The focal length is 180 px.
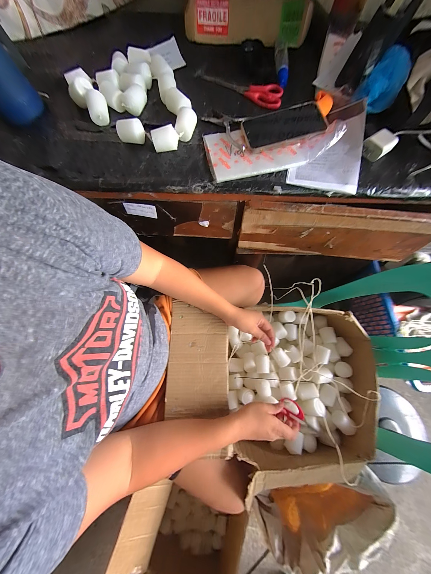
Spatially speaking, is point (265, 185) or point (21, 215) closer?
point (21, 215)

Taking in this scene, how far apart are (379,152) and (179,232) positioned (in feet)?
1.436

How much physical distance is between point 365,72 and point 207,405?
0.751m

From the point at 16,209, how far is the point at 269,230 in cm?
40.0

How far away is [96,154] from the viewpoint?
1.204ft

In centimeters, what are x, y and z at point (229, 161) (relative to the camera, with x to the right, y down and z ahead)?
(2.8, -24.4, 35.3)

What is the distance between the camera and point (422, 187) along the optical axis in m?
0.345

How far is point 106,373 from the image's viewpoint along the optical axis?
251mm

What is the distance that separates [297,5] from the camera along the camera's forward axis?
1.390 feet

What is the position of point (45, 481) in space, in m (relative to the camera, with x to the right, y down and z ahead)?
(-0.160, 0.183, 0.171)

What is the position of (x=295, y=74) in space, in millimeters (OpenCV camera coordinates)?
(229, -611, 523)

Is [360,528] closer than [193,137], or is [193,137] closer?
[193,137]

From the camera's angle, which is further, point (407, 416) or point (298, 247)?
point (407, 416)

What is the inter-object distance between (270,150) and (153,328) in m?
0.443

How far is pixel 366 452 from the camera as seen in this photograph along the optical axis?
0.385 m

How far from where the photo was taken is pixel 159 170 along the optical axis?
0.352 meters

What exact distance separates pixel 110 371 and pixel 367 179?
1.819ft

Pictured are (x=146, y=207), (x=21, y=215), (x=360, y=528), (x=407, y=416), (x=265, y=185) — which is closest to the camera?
(x=21, y=215)

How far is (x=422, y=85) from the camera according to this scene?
0.358 meters

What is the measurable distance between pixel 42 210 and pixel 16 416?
0.181m

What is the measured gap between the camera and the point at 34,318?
167 mm

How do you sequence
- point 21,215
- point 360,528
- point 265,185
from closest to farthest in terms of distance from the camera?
point 21,215, point 265,185, point 360,528

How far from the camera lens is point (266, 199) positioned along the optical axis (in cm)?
37.2
